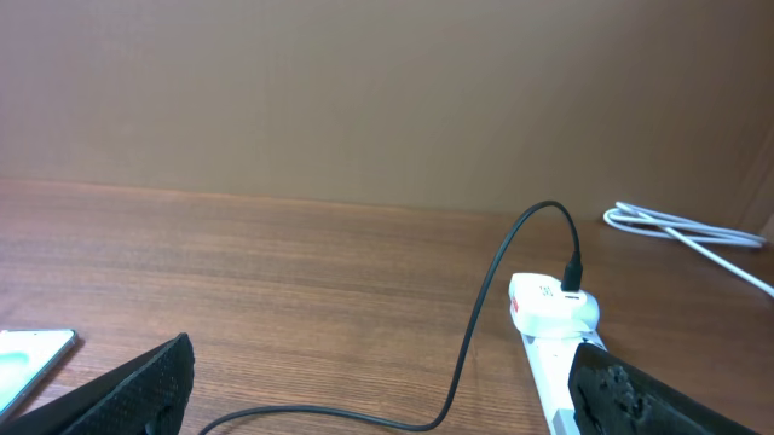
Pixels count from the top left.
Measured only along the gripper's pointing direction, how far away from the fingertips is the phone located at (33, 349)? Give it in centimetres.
Approximately 17.2 cm.

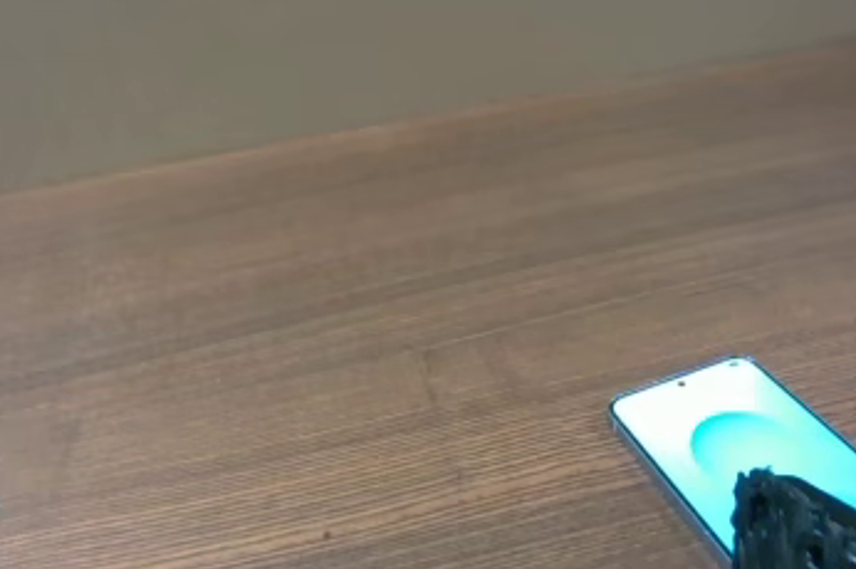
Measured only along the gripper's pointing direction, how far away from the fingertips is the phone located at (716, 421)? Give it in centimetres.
Approximately 18.1 cm.

